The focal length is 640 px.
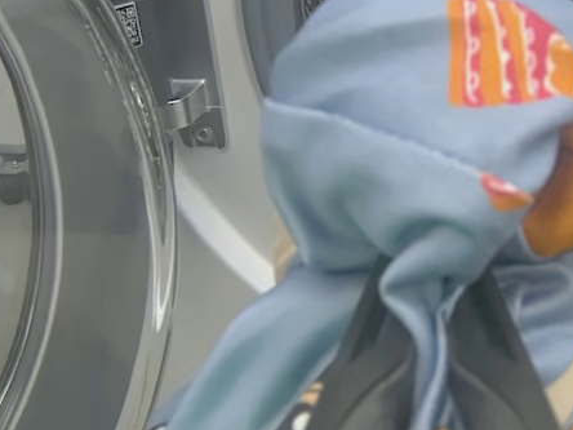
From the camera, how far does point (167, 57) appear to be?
31.9cm

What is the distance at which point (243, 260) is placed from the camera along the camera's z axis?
14.73 inches

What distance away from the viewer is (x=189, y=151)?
13.96 inches

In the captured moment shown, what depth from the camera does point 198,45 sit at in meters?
0.314
